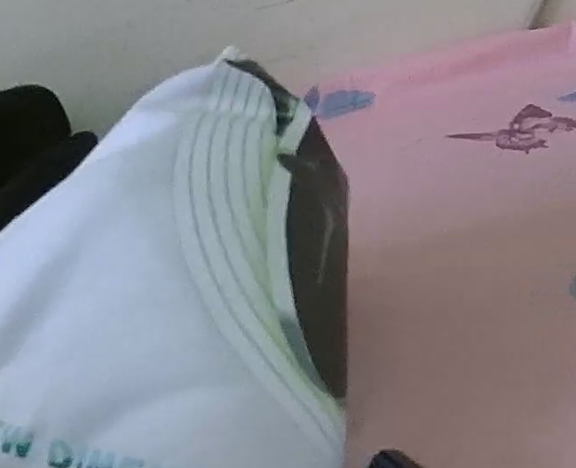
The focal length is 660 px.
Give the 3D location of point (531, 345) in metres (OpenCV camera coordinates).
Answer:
(0.073, 0.031, 0.187)

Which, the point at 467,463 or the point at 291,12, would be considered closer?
the point at 467,463

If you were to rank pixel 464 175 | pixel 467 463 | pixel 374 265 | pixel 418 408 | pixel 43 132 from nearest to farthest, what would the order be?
pixel 467 463 → pixel 418 408 → pixel 374 265 → pixel 464 175 → pixel 43 132

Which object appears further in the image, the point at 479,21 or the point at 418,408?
the point at 479,21

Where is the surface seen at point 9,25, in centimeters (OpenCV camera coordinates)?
(-23.2, -18.6, 51.5)

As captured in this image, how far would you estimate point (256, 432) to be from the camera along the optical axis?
0.404 ft

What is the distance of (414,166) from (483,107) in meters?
0.08

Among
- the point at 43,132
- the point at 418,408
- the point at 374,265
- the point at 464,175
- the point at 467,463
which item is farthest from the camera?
the point at 43,132

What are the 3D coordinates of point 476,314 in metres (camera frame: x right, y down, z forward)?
(0.062, 0.025, 0.209)

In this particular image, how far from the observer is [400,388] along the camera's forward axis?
190 mm

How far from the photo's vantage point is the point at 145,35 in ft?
1.63

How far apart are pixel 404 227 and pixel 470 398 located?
0.11 metres

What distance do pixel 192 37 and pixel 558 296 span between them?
368 mm

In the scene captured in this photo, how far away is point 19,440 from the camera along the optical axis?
0.13m

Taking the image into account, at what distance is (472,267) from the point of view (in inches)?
9.22

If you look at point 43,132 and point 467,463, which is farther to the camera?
point 43,132

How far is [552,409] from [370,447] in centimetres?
5.1

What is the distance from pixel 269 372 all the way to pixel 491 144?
24.1 cm

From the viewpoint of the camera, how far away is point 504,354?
188mm

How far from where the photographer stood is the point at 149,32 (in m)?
0.49

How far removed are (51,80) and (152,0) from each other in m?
0.12

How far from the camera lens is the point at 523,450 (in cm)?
15.3

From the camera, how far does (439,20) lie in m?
0.44
